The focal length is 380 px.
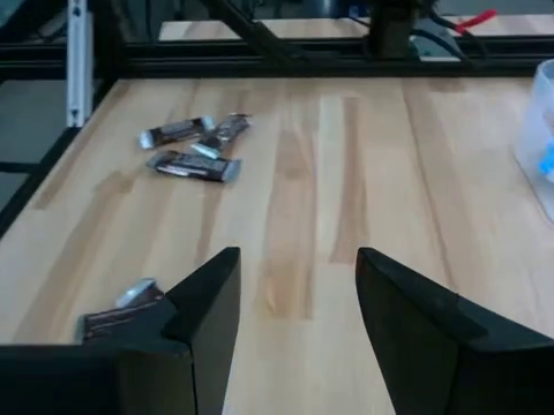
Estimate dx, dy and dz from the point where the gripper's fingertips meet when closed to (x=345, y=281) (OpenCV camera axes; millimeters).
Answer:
(41, 37, 168)

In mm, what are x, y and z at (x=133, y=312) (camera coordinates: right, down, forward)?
(-98, 72, 256)

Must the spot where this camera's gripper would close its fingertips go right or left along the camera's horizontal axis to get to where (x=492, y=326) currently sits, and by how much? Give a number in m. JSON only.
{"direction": "right", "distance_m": 0.028}

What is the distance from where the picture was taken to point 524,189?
32.9cm

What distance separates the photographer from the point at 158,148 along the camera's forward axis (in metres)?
0.396

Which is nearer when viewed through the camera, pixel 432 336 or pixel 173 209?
pixel 432 336

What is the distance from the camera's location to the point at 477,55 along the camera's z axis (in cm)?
44.8

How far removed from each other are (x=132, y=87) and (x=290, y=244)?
332mm

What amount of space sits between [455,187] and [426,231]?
0.062 m

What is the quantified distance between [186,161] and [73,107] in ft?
0.586

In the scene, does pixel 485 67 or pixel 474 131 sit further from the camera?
pixel 485 67

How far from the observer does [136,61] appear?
1.628 ft

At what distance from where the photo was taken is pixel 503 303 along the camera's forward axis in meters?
0.259

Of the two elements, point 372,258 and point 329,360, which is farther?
point 329,360

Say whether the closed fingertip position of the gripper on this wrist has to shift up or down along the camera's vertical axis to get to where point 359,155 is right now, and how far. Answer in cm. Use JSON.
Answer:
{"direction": "up", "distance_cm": 7.0}

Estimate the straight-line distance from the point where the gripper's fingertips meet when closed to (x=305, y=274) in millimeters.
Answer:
178

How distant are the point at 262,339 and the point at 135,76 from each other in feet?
1.330

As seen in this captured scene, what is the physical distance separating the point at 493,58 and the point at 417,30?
9.9 cm

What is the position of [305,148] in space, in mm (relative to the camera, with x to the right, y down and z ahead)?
(29, -61, 384)

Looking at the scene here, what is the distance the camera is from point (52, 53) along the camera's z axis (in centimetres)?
52.5

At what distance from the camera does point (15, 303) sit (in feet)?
0.912

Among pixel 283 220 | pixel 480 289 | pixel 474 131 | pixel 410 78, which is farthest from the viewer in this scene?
pixel 410 78

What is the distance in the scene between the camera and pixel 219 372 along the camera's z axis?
0.078m

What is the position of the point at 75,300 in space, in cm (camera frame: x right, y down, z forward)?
(-15.1, 7.0, 27.8)

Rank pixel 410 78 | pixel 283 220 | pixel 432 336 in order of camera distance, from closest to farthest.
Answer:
1. pixel 432 336
2. pixel 283 220
3. pixel 410 78

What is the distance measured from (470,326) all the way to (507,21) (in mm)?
656

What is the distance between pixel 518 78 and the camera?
1.472 feet
